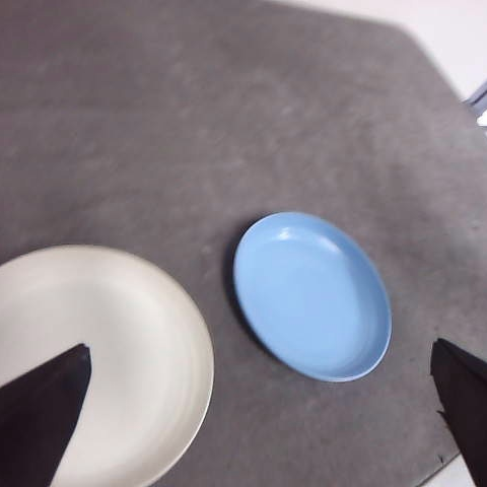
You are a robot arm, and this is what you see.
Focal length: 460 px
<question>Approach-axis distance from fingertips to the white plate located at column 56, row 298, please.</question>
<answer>Around 24.4 cm to go.</answer>
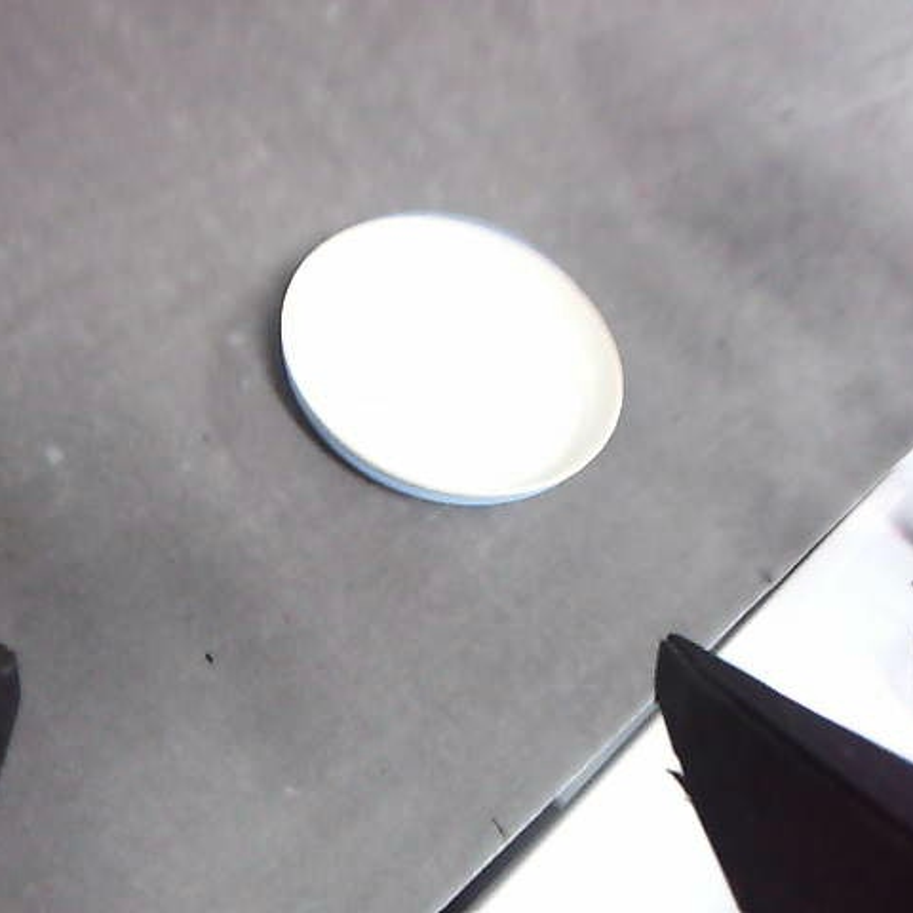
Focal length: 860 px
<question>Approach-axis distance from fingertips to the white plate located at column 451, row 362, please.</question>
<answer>Around 40.2 cm to go.</answer>
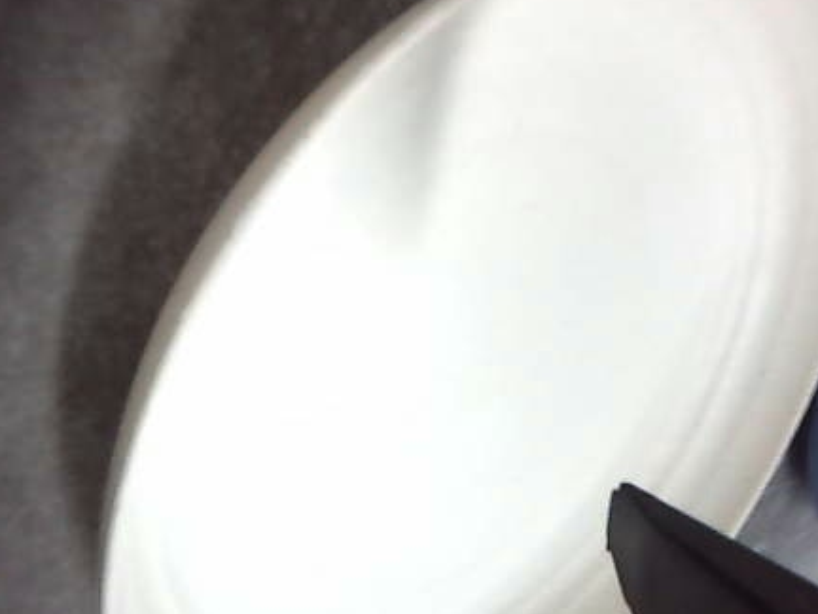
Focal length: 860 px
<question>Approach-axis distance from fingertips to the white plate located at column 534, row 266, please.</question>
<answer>Around 7.6 cm to go.</answer>
